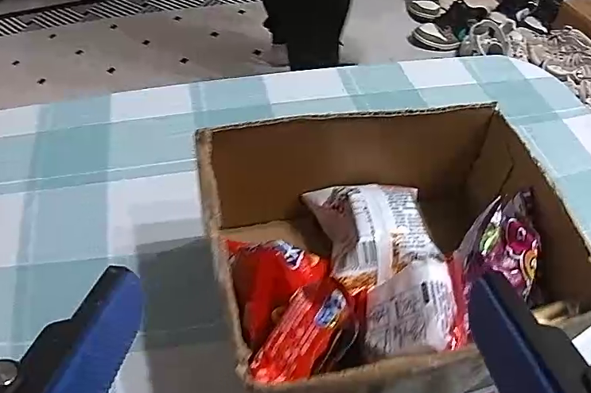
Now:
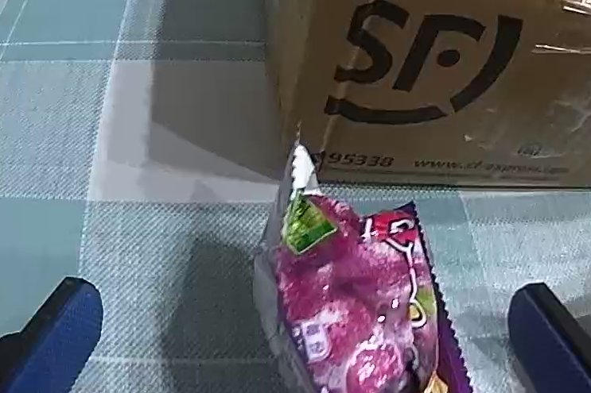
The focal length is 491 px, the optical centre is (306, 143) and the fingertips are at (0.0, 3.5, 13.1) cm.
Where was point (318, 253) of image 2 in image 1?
out of view
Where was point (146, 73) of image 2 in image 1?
[142, 365]
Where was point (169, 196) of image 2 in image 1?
out of view
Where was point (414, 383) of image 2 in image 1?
out of view
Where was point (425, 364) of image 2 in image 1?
out of view
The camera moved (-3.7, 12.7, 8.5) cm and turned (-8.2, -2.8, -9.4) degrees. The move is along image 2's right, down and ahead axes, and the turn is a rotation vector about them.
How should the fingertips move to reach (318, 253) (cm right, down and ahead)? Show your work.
In image 1: out of view, so can't triangulate
Estimated depth ≈ 13.2 cm
Right of the camera = (x - centre x) · depth / focal length = (318 - 306) · 13.2 / 491 = 0.3 cm
Down from the camera = (y - centre y) · depth / focal length = (253 - 143) · 13.2 / 491 = 3.0 cm
From the fingertips = (right, down, depth) - fingertips = (0.3, 3.0, 13.2) - (0.0, 3.5, 13.1) = (0.3, -0.5, 0.1) cm
Would closing now pinch that exact spot? yes
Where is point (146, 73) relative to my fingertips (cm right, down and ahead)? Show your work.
In image 1: (142, 365)
Lens distortion: too large to triangulate
Estimated depth ≈ 24.4 cm
Right of the camera ≈ -8.3 cm
Down from the camera ≈ -3.6 cm
From the fingertips = (right, down, depth) - fingertips = (-8.3, -3.6, 24.4) - (0.0, 3.5, 13.1) = (-8.3, -7.1, 11.3) cm
Would closing now pinch that exact spot? no
